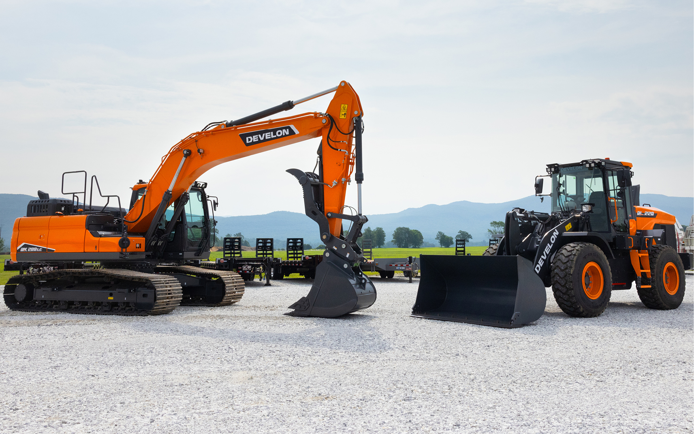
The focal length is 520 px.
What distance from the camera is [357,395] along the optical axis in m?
4.42

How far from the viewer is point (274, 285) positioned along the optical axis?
17.4m

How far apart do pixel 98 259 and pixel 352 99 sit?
591 cm

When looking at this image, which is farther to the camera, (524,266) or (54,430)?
(524,266)

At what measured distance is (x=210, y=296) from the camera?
11.0 meters

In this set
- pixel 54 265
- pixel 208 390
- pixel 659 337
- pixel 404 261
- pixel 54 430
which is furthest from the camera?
pixel 404 261

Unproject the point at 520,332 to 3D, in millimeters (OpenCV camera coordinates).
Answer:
(2466, 1642, 7367)

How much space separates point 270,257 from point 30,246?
27.0ft

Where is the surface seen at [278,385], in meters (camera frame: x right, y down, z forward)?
(-0.63, 1.54, 4.73)

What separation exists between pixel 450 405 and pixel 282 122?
6.48m

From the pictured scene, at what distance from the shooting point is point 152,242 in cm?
1063

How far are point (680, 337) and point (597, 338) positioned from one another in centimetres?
126

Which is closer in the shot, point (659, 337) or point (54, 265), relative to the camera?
point (659, 337)

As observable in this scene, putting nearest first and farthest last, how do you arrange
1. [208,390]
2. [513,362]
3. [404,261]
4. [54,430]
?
[54,430], [208,390], [513,362], [404,261]

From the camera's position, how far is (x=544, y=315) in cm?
912

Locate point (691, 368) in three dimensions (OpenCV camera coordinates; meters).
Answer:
(3.64, 1.60, 5.46)

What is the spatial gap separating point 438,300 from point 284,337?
3413mm

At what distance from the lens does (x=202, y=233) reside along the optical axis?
11.6 metres

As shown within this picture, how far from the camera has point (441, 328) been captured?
302 inches

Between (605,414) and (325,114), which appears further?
(325,114)

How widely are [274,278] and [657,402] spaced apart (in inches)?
631

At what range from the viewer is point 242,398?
434 centimetres

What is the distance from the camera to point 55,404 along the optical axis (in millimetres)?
4223
